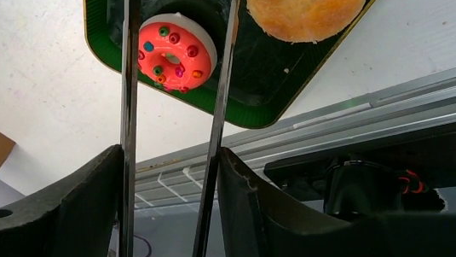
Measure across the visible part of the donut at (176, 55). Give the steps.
True size ≈ 6.4 cm
Edge pixels: (177, 13), (177, 90)
Size in pixels = 90 − 13 = 77 px
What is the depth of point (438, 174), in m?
0.289
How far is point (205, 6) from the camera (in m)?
0.248
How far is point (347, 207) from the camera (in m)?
0.277
